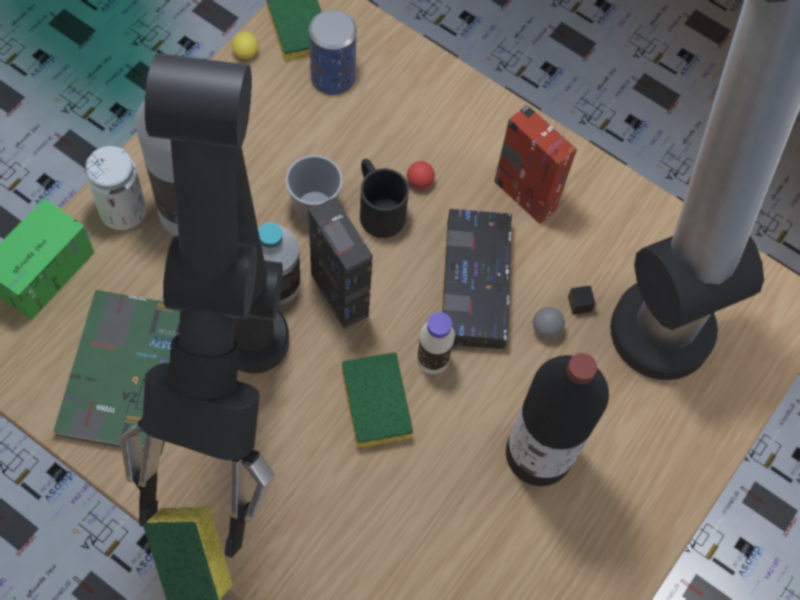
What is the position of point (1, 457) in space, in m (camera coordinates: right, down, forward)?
(-0.787, 0.311, 2.465)

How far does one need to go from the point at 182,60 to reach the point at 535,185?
0.763 m

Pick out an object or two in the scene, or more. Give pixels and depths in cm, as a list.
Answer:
- ball [548, 322]: 164.8 cm

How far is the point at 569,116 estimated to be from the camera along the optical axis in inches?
112.58

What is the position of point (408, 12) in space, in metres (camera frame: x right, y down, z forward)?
(0.020, -0.681, 2.958)

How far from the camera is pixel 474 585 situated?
1541mm

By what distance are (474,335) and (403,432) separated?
162 millimetres

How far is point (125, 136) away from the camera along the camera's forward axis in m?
2.780

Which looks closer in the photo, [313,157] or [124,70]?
[313,157]

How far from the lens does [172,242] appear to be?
1.158m

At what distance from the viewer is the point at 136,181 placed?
1.642 meters

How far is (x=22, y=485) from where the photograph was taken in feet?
8.020

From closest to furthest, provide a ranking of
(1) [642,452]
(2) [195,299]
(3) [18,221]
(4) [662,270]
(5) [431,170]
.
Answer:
(2) [195,299] < (4) [662,270] < (1) [642,452] < (5) [431,170] < (3) [18,221]

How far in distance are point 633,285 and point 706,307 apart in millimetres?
211

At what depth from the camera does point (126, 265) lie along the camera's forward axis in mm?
1697

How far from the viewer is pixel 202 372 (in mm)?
1184

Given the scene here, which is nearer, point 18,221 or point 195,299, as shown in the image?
point 195,299

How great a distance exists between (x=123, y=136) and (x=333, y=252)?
140.2cm
